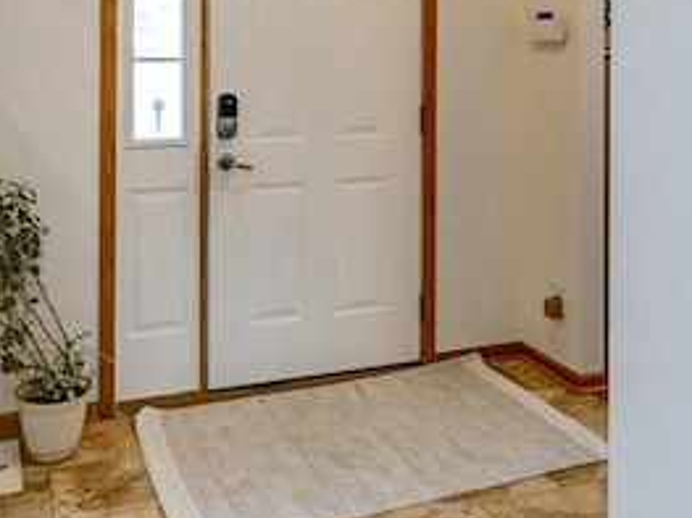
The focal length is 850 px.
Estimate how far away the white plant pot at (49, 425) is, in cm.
280.7
